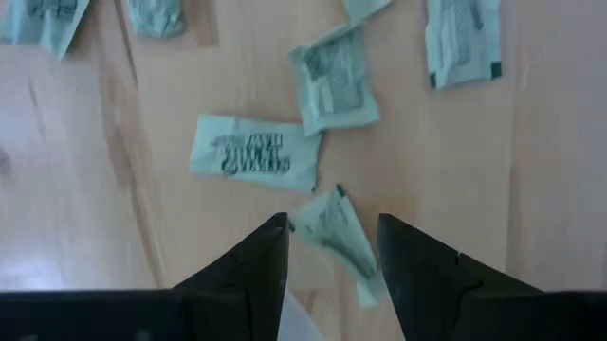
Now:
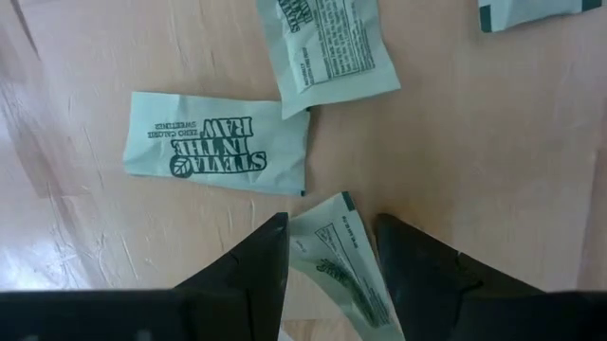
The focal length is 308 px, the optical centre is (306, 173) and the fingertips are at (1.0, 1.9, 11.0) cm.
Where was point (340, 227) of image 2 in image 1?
[336, 211]
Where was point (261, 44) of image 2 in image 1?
[291, 87]
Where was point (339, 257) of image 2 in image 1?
[337, 234]
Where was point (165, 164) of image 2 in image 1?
[218, 165]
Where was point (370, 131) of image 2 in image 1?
[361, 147]
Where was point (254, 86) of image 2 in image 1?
[285, 114]
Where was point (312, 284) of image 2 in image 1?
[316, 258]
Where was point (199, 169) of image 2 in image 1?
[242, 169]
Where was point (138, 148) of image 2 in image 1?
[201, 153]
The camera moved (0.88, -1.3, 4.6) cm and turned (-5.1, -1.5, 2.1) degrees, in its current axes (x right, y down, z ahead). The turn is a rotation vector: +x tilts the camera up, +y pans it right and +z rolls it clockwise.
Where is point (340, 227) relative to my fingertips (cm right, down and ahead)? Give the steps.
Same point in image 1: (336, 211)
Lens distortion: small
Without the rotation = (336, 211) rotated by (5.1, 1.5, -2.1) degrees = (345, 182)
Shift in y = 182 - 227 = -45 px
Pixels from centre = 182 - 173 = 9 px
Depth = (focal length · move down - pixels from centre · move ahead) / shift = (308 · (-1.3) - 9 · 4.6) / (-45) = (-400.4 - 41.4) / (-45) = -441.8 / (-45) = 9.8 cm
Right of the camera = (x - centre x) · depth / focal length = (340 - 306) · 9.8 / 308 = 1.1 cm
Down from the camera = (y - centre y) · depth / focal length = (227 - 173) · 9.8 / 308 = 1.7 cm
From the fingertips = (right, down, depth) - fingertips = (1.1, 1.7, 9.8) - (1.0, 1.9, 11.0) = (0.1, -0.2, -1.2) cm
Would the fingertips close on that exact spot? yes
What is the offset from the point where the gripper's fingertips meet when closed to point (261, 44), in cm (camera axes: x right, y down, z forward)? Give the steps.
Same point in image 1: (291, 87)
Lens distortion: small
Without the rotation = (291, 87) rotated by (5.1, 1.5, -2.1) degrees = (295, 57)
Shift in x = 295 - 261 = 34 px
Pixels from centre = 295 - 306 = -11 px
Depth = (focal length · move right - pixels from centre · move ahead) / shift = (308 · 0.88 - (-11) · 4.6) / 34 = (271.04 - (-50.6)) / 34 = 321.64 / 34 = 9.5 cm
Right of the camera = (x - centre x) · depth / focal length = (261 - 306) · 9.5 / 308 = -1.4 cm
Down from the camera = (y - centre y) · depth / focal length = (44 - 173) · 9.5 / 308 = -4.0 cm
From the fingertips = (right, down, depth) - fingertips = (-1.4, -4.0, 9.5) - (1.0, 1.9, 11.0) = (-2.4, -5.9, -1.5) cm
Would the fingertips close on that exact spot? no
